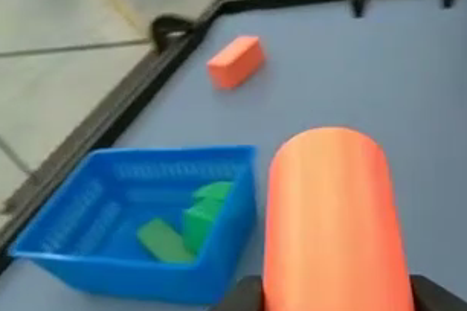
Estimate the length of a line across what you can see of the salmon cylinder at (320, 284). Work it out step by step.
Physical span ≈ 2.8 cm
Edges: (264, 284), (409, 284)
Span in pixels = 409 − 264 = 145 px
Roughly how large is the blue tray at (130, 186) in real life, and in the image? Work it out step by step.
Physical span ≈ 16.2 cm
Edges: (28, 225), (254, 225)
Span in pixels = 254 − 28 = 226 px
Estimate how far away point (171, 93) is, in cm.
57.5
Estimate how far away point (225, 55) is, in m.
0.540
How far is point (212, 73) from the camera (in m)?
0.541
